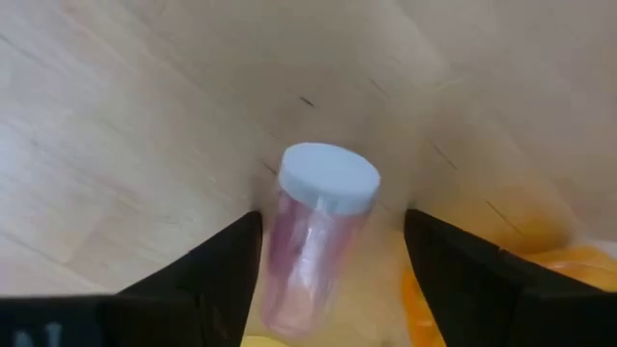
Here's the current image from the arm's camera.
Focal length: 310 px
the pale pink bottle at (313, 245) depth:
102 millimeters
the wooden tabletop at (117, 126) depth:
86 millimeters
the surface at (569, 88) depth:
82 millimeters
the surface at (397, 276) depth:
110 millimeters
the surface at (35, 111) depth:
84 millimeters
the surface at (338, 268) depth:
108 millimeters
